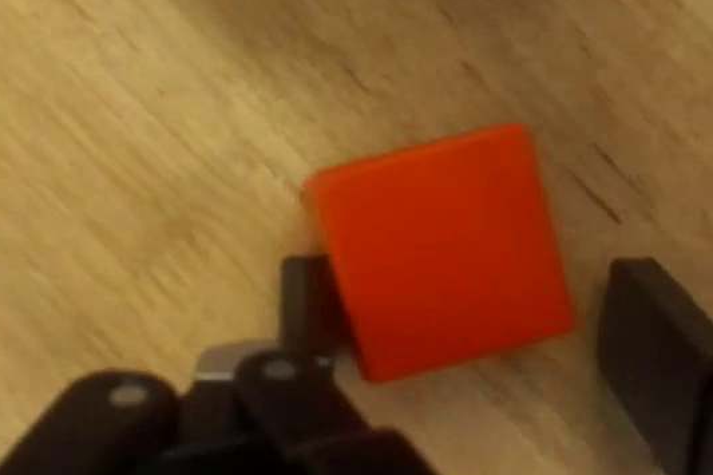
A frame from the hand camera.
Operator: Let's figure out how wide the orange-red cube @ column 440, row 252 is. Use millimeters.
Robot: 34
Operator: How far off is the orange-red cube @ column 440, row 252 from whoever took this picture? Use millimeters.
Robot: 142
